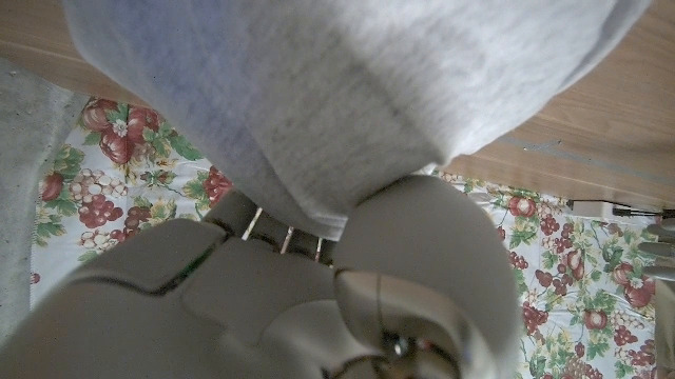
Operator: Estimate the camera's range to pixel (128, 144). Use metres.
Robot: 0.485 metres.
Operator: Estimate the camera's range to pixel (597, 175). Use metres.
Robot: 0.446 metres.
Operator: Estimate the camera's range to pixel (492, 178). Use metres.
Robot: 0.604 metres.
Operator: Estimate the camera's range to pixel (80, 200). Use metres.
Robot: 0.445 metres.
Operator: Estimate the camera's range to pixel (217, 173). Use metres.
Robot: 0.514 metres.
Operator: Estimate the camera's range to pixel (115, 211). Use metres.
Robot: 0.471 metres.
